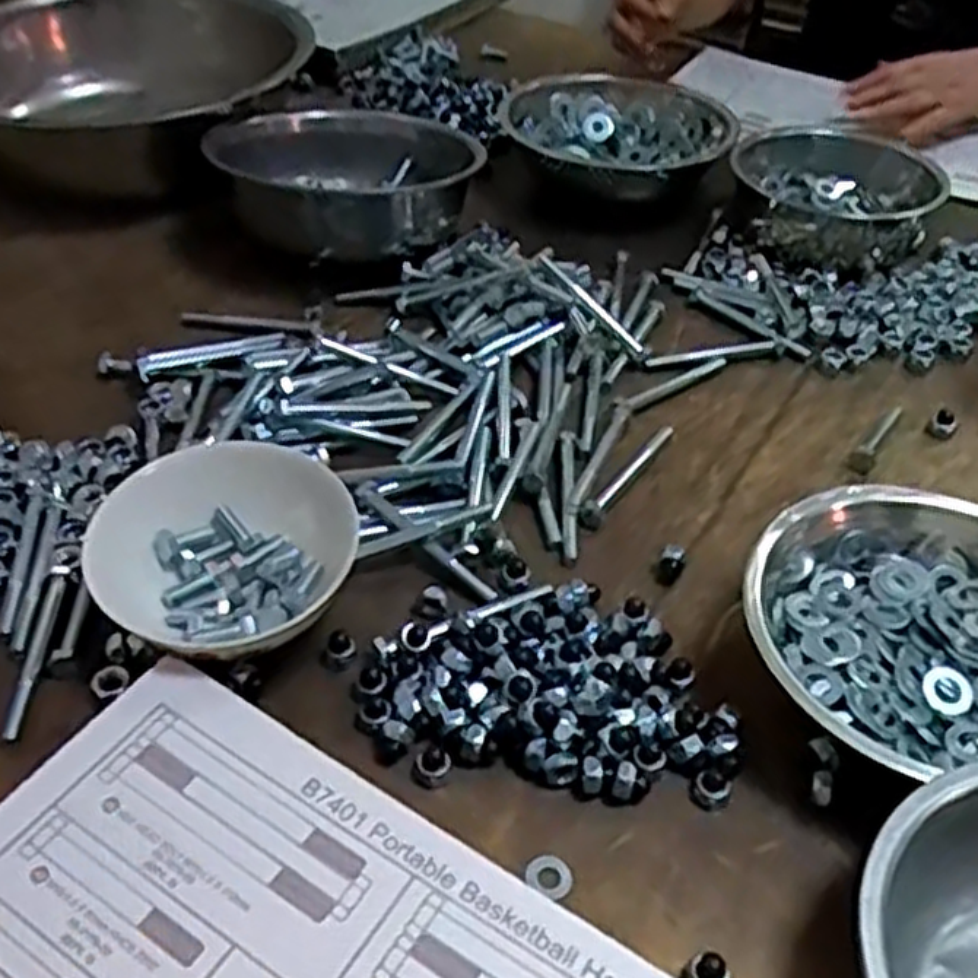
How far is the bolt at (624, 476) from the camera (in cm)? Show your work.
Endpoints: (664, 427), (583, 527)
Real span ~ 8.0 cm
Span in the image = sqrt((664 - 583)**2 + (527 - 427)**2) = 129 px
Focal length ~ 1010 px
Distance from the camera = focal length * real span / span in the image = 1010 * 8.0 / 129 = 62.6 cm
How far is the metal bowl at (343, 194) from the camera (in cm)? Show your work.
Endpoints: (204, 155), (487, 155)
Real span ~ 23.1 cm
Span in the image = 487 - 204 = 283 px
Distance from the camera = focal length * real span / span in the image = 1010 * 23.1 / 283 = 82.4 cm
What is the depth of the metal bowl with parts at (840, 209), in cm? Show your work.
Endpoints: (731, 168), (949, 198)
Real span ~ 18.8 cm
Span in the image = sqrt((949 - 731)**2 + (198 - 168)**2) = 220 px
Distance from the camera = focal length * real span / span in the image = 1010 * 18.8 / 220 = 86.3 cm
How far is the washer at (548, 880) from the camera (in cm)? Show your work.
Endpoints: (528, 862), (571, 891)
Real span ~ 2.2 cm
Span in the image = sqrt((571 - 528)**2 + (891 - 862)**2) = 52 px
Distance from the camera = focal length * real span / span in the image = 1010 * 2.2 / 52 = 42.7 cm
